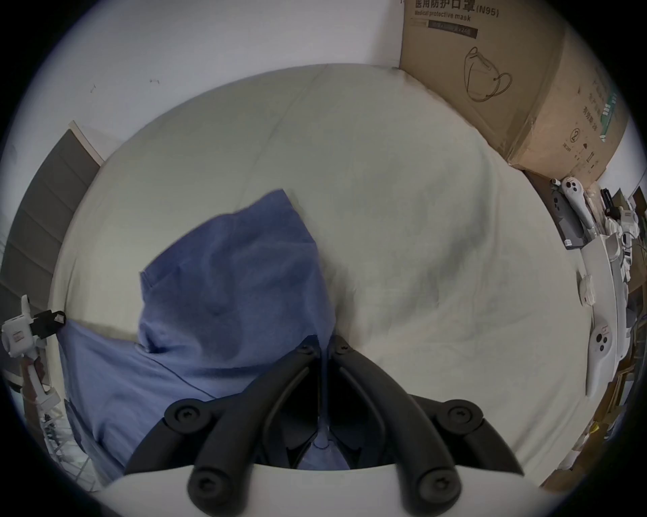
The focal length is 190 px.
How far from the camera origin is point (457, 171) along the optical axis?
6.97 inches

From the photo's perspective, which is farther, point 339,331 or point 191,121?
point 191,121

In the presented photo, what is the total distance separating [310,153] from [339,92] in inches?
8.75

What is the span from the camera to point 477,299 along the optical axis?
12.2cm

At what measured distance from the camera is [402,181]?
0.170 meters

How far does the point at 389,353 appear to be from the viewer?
0.373ft

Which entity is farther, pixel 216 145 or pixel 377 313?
pixel 216 145

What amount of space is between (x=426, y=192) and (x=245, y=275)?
180mm

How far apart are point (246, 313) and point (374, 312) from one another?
0.089m

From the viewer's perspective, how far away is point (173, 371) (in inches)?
4.18

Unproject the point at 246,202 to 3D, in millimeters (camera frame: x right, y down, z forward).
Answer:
(-74, -54, 169)

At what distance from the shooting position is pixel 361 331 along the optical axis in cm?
12.1

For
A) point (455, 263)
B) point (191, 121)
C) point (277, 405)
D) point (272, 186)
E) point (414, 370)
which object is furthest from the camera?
point (191, 121)

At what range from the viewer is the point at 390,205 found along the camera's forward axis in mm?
159

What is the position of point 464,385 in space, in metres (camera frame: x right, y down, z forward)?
(0.107, 0.095, 0.097)

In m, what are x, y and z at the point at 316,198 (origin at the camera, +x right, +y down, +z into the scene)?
(-0.006, -0.054, 0.165)

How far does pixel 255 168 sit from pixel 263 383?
203 millimetres

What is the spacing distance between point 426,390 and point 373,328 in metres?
0.063

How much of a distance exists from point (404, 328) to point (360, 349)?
33 millimetres

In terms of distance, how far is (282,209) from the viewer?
154 millimetres

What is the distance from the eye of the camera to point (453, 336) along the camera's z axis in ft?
0.372

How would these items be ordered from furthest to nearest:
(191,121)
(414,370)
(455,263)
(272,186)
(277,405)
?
(191,121) > (272,186) > (455,263) > (414,370) > (277,405)

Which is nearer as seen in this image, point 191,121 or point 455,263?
point 455,263
